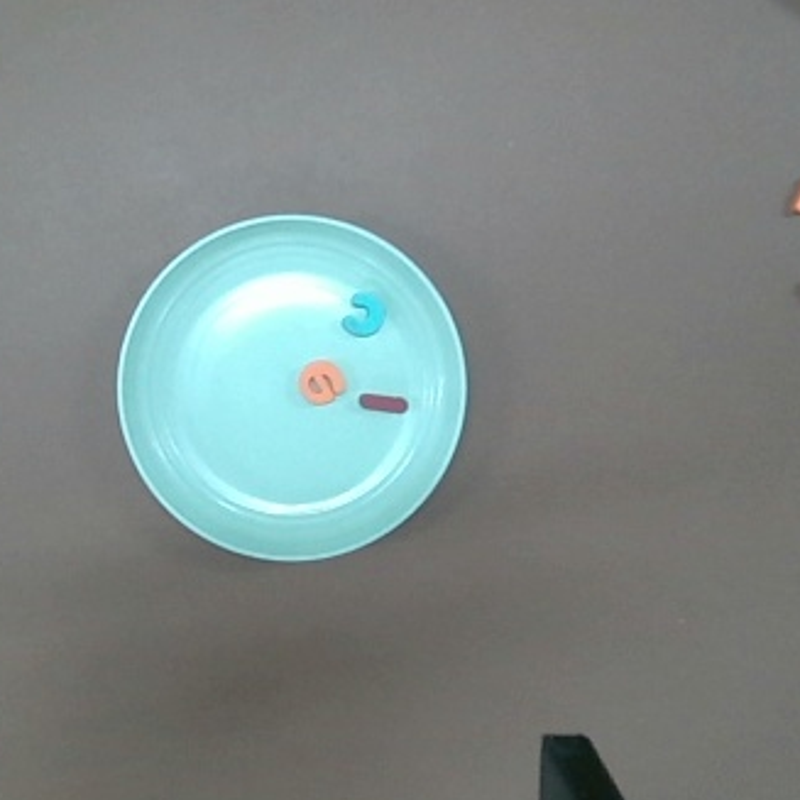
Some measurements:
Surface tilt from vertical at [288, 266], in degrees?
71 degrees
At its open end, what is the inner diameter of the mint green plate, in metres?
0.185 meters
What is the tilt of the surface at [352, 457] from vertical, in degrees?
88 degrees
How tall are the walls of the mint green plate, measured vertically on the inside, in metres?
0.018 meters
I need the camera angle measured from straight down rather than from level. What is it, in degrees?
9 degrees
